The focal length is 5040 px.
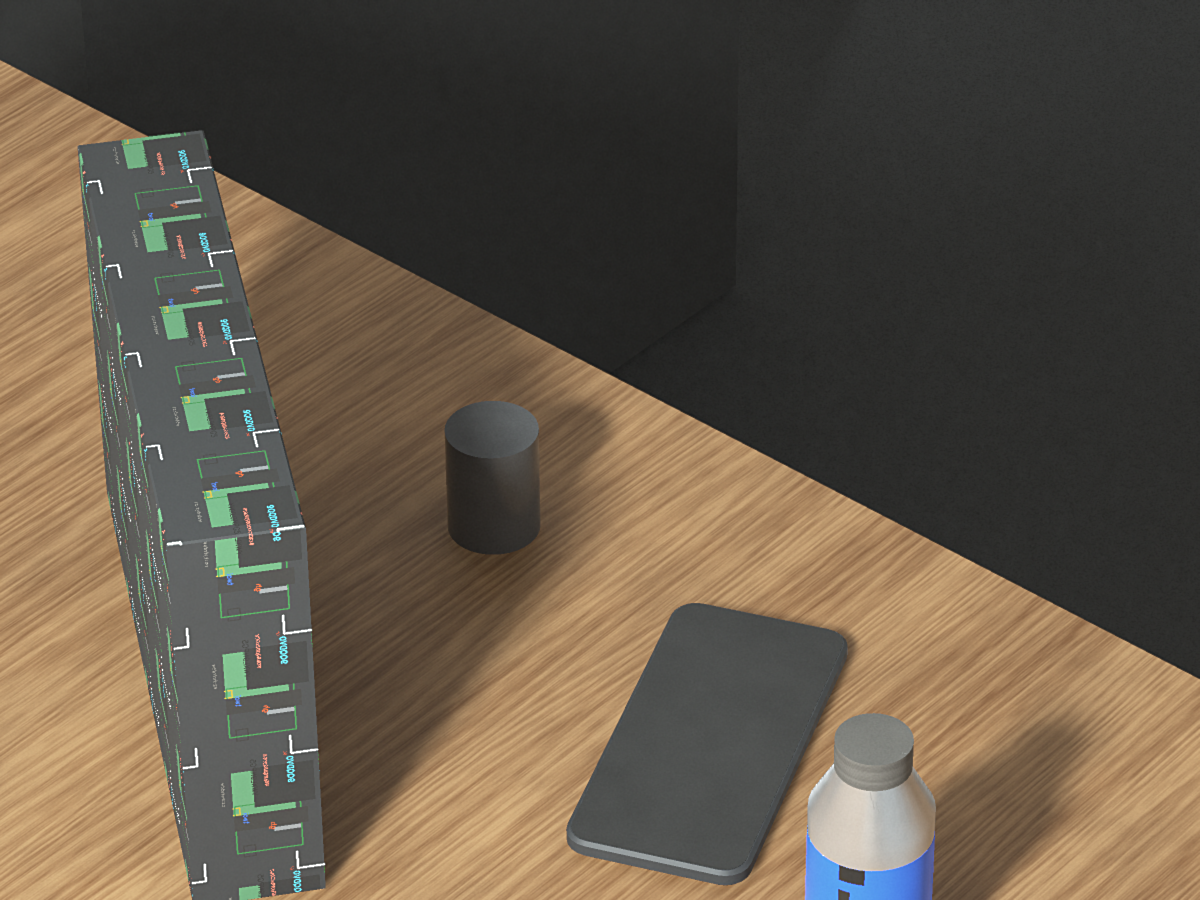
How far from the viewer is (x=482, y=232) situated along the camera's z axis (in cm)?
360.4

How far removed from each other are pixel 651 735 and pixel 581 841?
6.9cm

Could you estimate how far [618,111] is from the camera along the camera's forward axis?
3675 millimetres

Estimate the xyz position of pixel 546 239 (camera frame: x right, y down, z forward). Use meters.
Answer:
(-0.039, -0.153, 3.671)

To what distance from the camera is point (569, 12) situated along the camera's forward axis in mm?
3576

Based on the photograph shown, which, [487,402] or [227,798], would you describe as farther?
[487,402]

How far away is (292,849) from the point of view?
1986 mm

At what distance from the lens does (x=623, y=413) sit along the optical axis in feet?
7.374

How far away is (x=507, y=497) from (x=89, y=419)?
8.41 inches

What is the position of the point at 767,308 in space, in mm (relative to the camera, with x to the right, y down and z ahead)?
(129, -109, 3881)

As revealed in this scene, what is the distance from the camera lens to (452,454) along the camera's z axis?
2147 millimetres

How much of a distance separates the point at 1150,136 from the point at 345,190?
2.856 ft

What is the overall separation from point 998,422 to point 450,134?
0.510 metres

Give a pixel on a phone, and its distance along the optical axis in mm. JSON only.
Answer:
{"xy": [708, 744], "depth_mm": 2058}

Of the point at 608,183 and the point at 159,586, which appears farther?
the point at 608,183

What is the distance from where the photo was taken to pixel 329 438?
2.235 m

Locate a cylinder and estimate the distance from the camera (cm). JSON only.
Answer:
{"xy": [492, 477], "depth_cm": 214.3}

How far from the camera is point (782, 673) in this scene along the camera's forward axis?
6.866 feet

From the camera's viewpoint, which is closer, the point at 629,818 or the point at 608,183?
the point at 629,818
